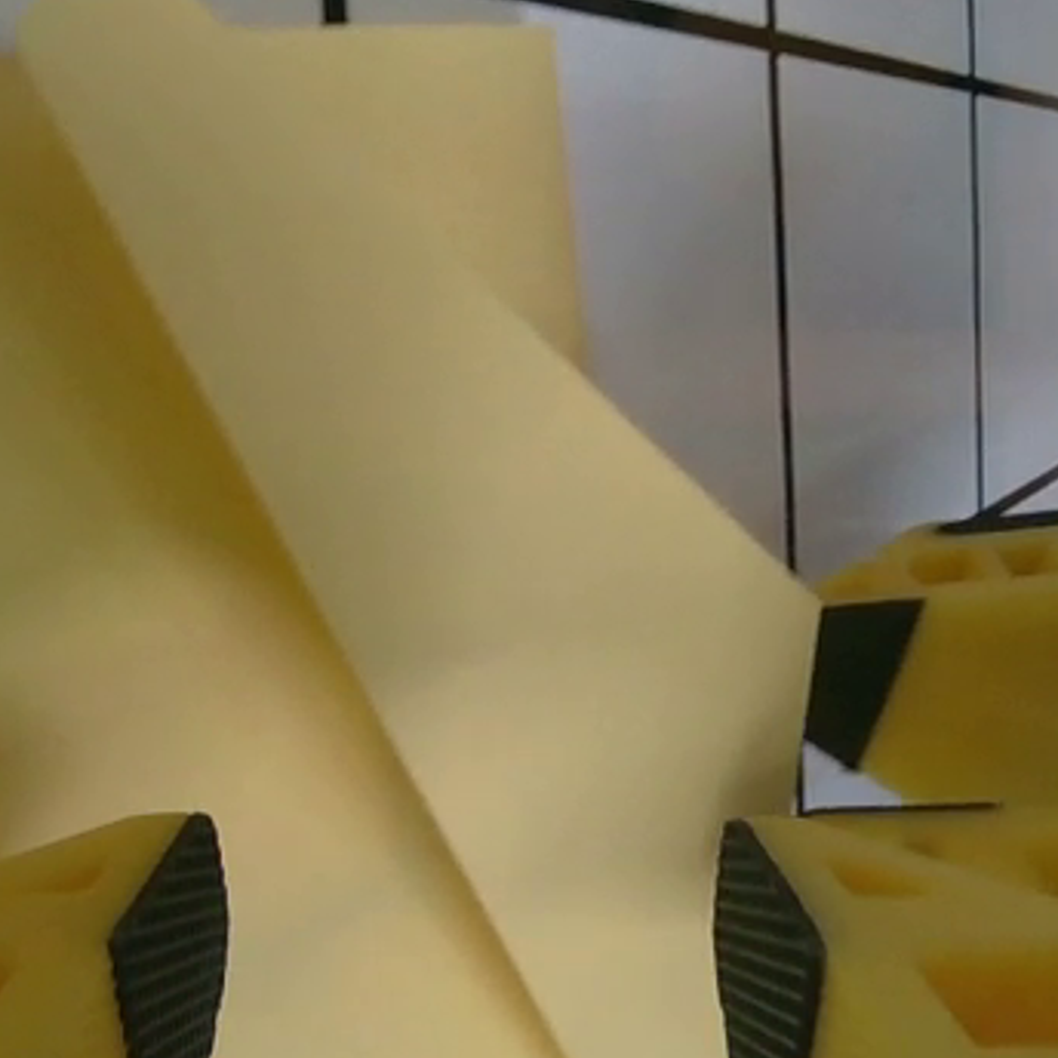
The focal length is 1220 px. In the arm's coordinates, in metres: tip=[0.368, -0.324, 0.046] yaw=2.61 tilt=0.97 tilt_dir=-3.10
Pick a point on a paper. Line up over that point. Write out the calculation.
Paper: pixel (278, 484)
Where the gripper would land: (198, 792)
Error right in the picture ≈ -0.002 m
Error up in the picture ≈ 0.029 m
Picture right, in the arm's axes = (cos(yaw), sin(yaw)) = (cos(2.61), sin(2.61)) = (-0.862, 0.507)
Picture up, in the arm's axes = (-sin(yaw), cos(yaw)) = (-0.507, -0.862)
Move = error right * picture right + error up * picture up = -0.002 * (-0.862, 0.507) + 0.029 * (-0.507, -0.862) = (-0.013, -0.026) m
New position = tip + move = (0.368, -0.324) + (-0.013, -0.026) = (0.355, -0.350) m
Length of the move = sqrt((-0.013)^2 + (-0.026)^2) = 0.029 m
Lined up before the move (within 0.02 m)? 0.029 >= 0.02, so no
